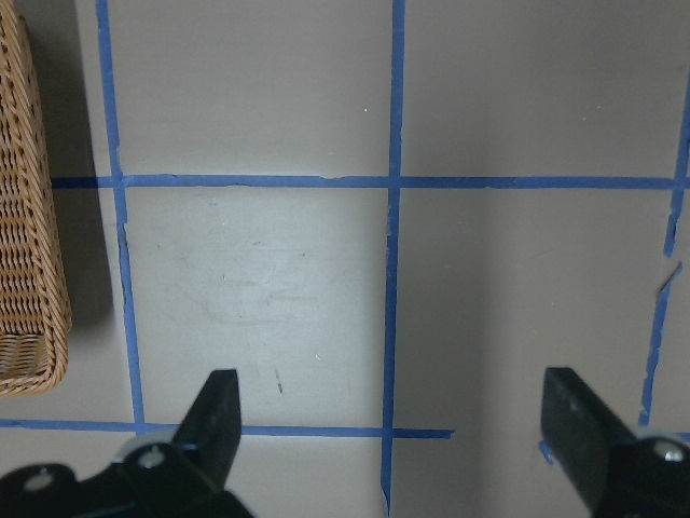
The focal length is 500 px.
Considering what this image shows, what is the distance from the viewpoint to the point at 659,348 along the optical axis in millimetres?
457

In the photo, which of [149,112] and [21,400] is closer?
[149,112]

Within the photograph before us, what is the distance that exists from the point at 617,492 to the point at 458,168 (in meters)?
0.369

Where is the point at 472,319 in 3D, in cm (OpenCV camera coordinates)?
(10.8, 5.7, 45.8)

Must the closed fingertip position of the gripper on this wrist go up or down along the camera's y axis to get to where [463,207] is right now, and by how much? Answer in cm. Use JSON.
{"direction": "up", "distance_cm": 8.1}

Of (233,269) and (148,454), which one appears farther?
(233,269)

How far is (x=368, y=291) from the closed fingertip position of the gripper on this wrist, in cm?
29.6

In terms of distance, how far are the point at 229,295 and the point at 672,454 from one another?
0.405m

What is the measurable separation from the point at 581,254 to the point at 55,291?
1.458 ft

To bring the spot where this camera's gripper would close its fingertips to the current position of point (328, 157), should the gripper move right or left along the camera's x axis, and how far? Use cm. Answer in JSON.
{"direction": "left", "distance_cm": 3.3}

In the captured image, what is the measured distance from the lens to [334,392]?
478 millimetres

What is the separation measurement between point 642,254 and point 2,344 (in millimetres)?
574

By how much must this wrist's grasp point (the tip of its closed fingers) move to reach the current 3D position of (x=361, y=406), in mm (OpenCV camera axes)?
(-4, 103, 321)

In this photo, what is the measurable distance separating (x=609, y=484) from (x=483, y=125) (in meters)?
0.375

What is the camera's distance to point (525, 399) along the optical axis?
1.550 feet

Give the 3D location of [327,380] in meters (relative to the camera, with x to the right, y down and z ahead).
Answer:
(-0.025, 0.116, 0.476)

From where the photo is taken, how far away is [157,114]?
1.402 ft

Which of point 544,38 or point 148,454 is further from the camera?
point 544,38

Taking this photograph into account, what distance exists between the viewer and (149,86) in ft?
1.386

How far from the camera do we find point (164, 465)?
3.79 inches

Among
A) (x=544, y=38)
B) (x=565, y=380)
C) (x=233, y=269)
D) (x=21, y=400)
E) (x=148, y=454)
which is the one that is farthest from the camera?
(x=21, y=400)

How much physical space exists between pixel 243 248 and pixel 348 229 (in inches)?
3.79

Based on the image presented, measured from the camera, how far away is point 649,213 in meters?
0.431

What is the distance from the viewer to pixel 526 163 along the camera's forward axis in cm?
42.6

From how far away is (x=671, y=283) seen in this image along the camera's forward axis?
1.454 ft

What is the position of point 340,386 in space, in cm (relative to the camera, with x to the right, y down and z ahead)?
(-1.3, 12.2, 47.7)

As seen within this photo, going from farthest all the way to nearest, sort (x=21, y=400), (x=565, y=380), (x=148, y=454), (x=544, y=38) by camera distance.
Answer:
(x=21, y=400), (x=544, y=38), (x=565, y=380), (x=148, y=454)
